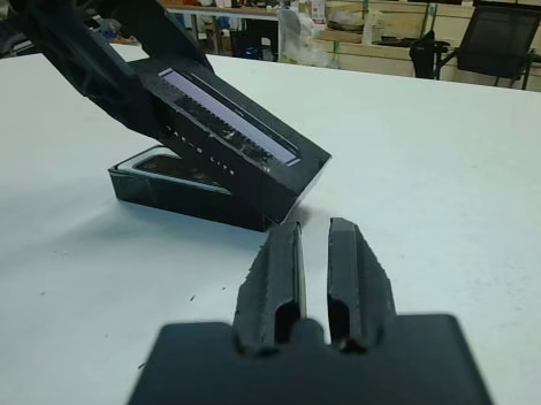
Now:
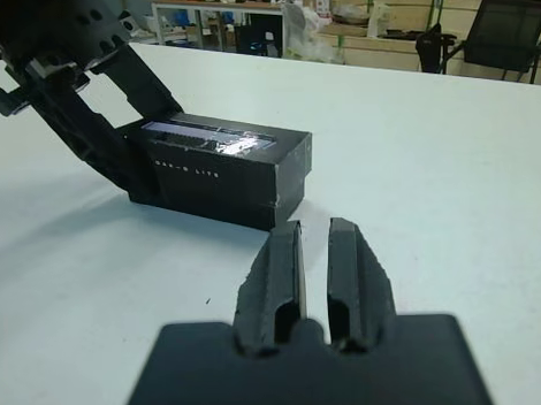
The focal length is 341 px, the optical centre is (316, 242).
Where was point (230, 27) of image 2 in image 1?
[226, 31]
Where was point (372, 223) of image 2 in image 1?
[367, 224]
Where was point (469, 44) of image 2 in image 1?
[462, 51]
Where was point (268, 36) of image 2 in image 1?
[264, 41]
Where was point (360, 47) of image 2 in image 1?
[355, 53]
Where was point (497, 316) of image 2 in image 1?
[491, 316]
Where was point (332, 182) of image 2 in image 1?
[327, 183]
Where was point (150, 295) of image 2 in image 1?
[143, 294]
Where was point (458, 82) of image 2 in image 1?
[452, 88]
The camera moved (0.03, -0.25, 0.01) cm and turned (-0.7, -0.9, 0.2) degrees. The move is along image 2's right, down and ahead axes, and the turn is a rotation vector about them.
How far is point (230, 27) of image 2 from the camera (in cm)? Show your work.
Same point in image 1: (226, 31)
Lens distortion: small
Without the rotation = (226, 31) rotated by (0.7, 0.9, -0.2) degrees = (230, 26)
Parallax in y = 26 - 27 = -1 px, too small to triangulate
Estimated depth ~ 321.9 cm
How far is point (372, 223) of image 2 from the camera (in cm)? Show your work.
Same point in image 1: (367, 224)
Lens distortion: small
Without the rotation = (367, 224) rotated by (0.7, 0.9, -0.2) degrees = (372, 220)
Parallax in y = 220 - 223 = -3 px, too small to triangulate
Estimated depth ~ 22.4 cm
